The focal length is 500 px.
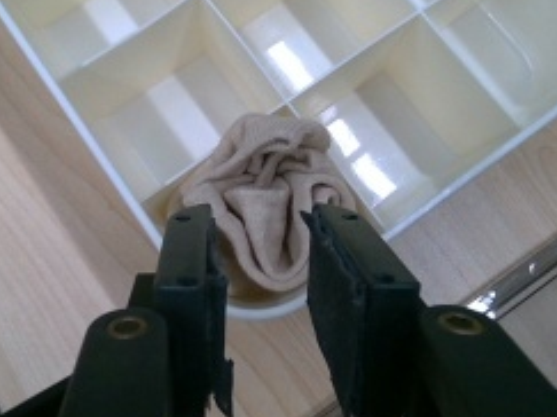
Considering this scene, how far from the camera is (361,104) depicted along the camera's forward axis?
0.239 m

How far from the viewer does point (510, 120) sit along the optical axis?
0.637ft

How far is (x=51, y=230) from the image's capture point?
8.55 inches

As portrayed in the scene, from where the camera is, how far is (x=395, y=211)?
0.757ft

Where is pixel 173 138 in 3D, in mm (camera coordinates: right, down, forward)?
(-50, -33, 229)

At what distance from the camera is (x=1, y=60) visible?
23.0 cm

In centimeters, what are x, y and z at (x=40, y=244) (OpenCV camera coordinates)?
(-10.9, 1.6, 21.6)

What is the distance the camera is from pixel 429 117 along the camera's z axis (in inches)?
9.28

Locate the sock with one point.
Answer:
[264, 202]

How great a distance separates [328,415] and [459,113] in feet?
0.453

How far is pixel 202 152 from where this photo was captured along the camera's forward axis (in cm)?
22.9

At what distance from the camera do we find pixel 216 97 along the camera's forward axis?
9.22 inches

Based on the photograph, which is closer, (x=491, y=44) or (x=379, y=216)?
(x=379, y=216)

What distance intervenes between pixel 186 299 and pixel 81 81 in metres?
0.148

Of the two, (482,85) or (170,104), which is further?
(170,104)

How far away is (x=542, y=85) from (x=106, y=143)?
0.667 feet

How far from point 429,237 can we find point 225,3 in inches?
5.40

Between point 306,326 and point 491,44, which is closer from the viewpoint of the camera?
point 306,326
